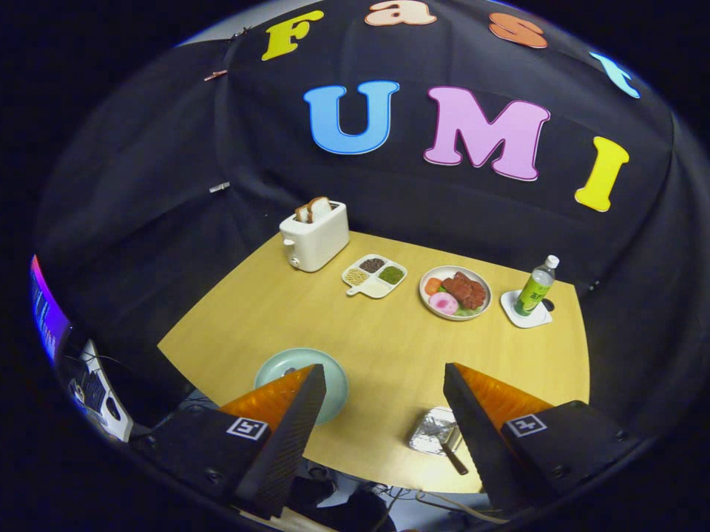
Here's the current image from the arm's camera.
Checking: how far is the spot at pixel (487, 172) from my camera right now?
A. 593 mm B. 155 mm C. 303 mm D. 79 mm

A

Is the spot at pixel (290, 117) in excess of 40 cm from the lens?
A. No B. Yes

B

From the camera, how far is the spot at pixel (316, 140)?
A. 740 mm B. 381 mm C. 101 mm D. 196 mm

A

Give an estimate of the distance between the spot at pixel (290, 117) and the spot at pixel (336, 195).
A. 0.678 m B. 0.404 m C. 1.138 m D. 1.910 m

B

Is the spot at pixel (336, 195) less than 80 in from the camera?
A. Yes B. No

A

